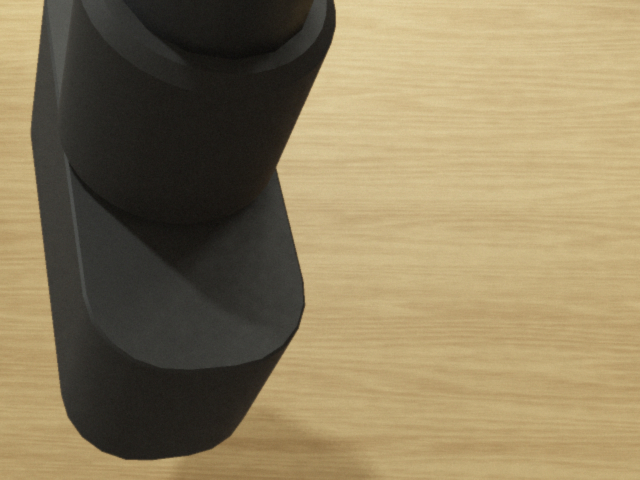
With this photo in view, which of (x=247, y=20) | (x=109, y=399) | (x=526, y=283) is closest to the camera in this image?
(x=247, y=20)

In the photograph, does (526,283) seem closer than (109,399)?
No

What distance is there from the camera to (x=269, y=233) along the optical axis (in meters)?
0.255

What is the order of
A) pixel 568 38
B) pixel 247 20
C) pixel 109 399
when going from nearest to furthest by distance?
pixel 247 20 → pixel 109 399 → pixel 568 38

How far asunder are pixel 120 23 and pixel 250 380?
87 mm

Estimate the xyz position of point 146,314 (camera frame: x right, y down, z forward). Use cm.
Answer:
(-3.8, 1.6, 23.5)

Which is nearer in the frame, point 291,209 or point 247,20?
point 247,20

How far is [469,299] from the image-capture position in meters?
0.472

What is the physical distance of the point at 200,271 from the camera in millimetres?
244

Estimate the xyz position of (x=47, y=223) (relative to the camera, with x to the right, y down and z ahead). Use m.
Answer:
(-0.073, -0.004, 0.288)

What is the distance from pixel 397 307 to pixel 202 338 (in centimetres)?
24.5

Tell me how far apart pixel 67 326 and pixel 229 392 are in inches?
1.76

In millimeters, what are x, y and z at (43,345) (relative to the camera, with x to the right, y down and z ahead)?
(-124, 47, 480)

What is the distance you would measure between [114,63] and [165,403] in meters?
0.081

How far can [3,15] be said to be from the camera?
0.529 meters

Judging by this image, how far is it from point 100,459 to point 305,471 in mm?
89

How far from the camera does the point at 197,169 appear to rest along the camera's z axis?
227 mm

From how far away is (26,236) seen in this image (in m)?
0.495

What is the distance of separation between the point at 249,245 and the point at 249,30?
0.212 feet

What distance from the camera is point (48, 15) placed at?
0.269 metres

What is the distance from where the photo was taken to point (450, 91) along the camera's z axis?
0.500m

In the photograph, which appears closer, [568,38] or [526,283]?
[526,283]

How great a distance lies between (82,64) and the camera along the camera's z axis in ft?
0.715
